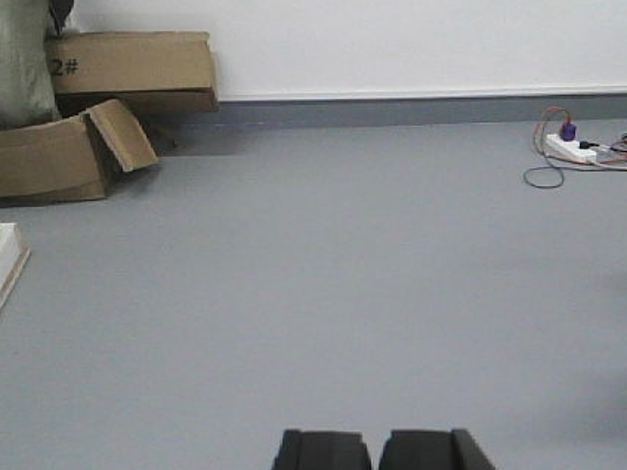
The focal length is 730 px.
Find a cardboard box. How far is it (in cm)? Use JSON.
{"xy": [160, 73], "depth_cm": 231.2}
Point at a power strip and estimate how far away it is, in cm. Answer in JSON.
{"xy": [568, 150], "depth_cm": 255.9}
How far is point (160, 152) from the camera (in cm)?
255.0
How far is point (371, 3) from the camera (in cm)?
254.6
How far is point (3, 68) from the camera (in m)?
1.989
